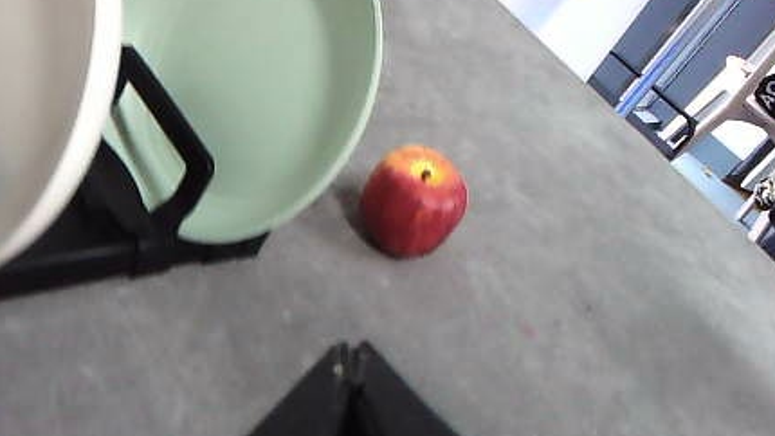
If the camera pans steadily, which direction, left or right, keeps the green plate at 251,4 in view the longest?
A: left
B: right
A
If one sentence says the green plate at 251,4 is not left of centre and another says the green plate at 251,4 is not right of centre, which sentence is correct, the first or the second?
A: the second
B: the first
A
